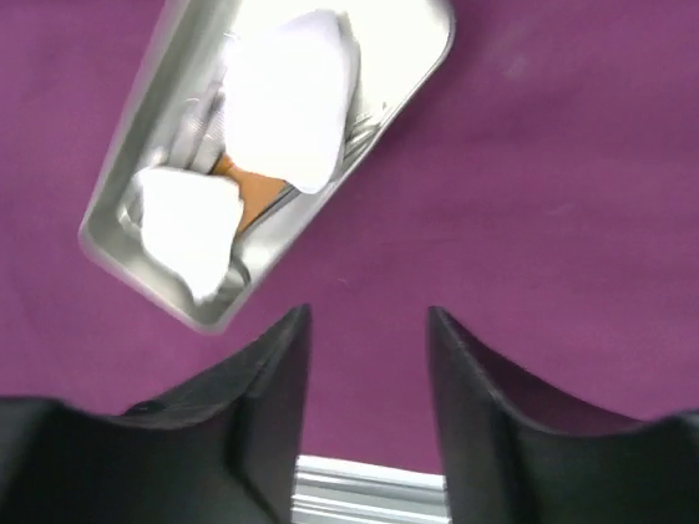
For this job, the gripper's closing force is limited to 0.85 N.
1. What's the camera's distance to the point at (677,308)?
~215 mm
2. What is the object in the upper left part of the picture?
a metal tray holding several items
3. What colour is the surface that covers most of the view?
purple
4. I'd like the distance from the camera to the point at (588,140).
~186 mm
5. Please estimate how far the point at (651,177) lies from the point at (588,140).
~30 mm
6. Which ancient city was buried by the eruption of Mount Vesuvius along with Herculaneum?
Pompeii was buried by the eruption of Mount Vesuvius in AD 79.
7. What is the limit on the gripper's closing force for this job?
The gripper's closing force is limited to 0.85 N.
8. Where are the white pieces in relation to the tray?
The white pieces are in the tray.
